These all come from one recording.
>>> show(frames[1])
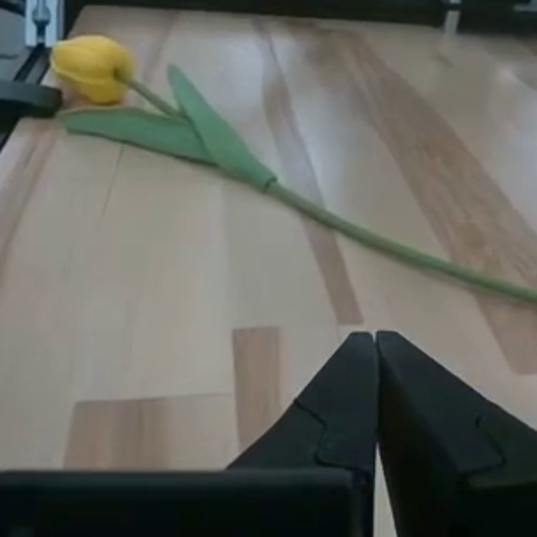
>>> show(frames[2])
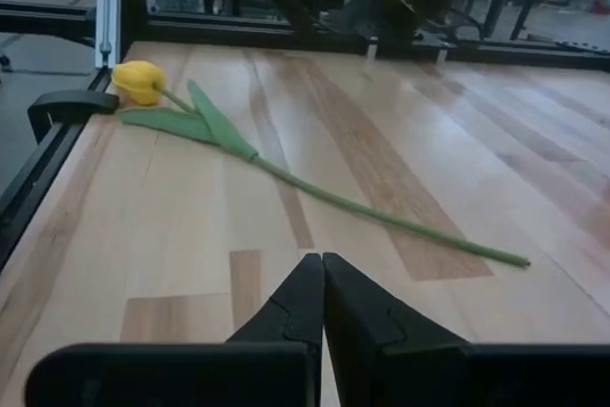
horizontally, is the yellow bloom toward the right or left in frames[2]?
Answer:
left
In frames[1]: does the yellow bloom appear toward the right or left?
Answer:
left
